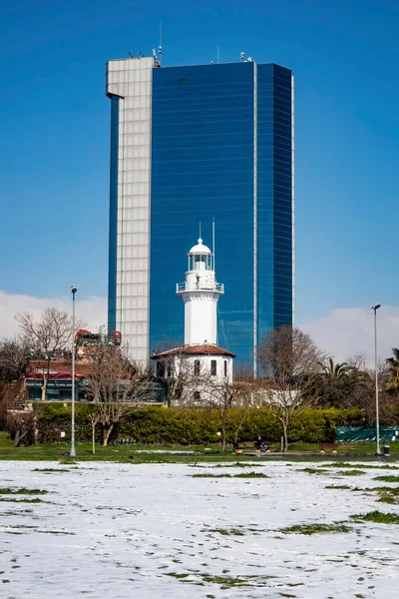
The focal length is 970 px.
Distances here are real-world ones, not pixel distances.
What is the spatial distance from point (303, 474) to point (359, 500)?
40.6 ft

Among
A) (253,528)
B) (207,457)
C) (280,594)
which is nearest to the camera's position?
(280,594)

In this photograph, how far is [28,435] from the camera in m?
72.7

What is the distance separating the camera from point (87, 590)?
1371 centimetres

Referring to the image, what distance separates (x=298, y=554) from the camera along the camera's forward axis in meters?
17.6

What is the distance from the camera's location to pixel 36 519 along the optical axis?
2169 centimetres

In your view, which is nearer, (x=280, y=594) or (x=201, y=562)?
(x=280, y=594)

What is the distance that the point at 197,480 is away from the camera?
3575 cm

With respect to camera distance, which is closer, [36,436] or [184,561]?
[184,561]

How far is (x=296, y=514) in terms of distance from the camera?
24219 mm

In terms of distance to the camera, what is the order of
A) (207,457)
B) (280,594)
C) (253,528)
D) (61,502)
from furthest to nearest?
(207,457), (61,502), (253,528), (280,594)

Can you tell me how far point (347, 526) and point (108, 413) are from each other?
57.7 m

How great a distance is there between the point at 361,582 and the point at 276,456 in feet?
149

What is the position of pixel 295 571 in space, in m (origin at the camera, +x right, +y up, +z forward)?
(1.57, -4.44, 15.89)

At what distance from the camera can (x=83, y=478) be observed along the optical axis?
3588 cm

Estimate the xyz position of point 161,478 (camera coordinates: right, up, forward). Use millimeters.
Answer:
(-1433, -6681, 36312)

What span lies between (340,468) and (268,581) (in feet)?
103

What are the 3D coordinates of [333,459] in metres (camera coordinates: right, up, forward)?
(7.79, -9.29, 56.50)

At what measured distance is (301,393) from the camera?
7675cm

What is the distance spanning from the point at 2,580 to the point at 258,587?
3.78 meters

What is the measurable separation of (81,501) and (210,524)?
565 centimetres

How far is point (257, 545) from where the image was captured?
18703 millimetres

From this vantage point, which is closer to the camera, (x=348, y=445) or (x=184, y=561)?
(x=184, y=561)
